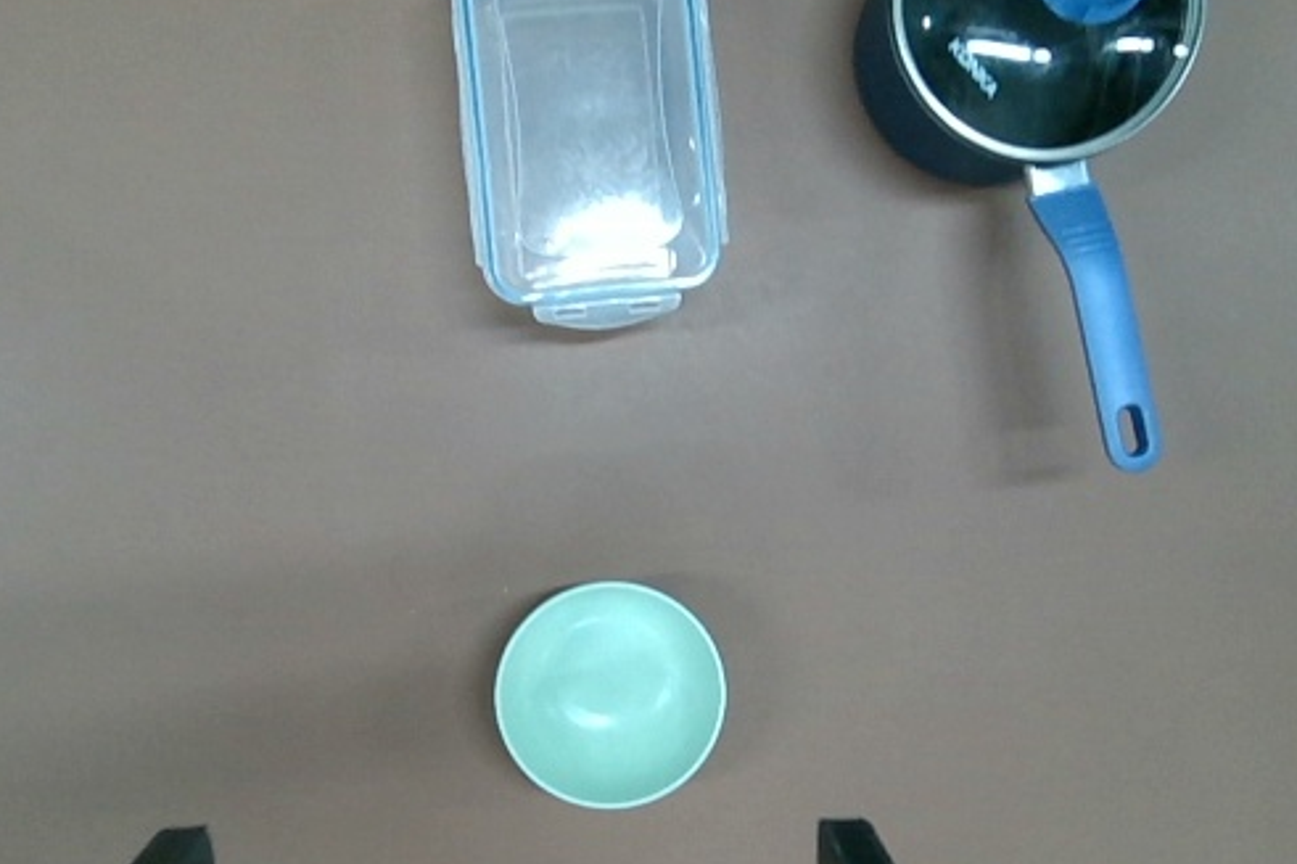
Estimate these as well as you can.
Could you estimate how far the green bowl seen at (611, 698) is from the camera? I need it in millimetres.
~641 millimetres

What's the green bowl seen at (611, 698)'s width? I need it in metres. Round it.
~0.14 metres

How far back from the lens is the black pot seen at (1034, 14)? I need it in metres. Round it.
~0.57 metres

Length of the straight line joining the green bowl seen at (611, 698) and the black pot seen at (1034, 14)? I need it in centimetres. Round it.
~47 centimetres

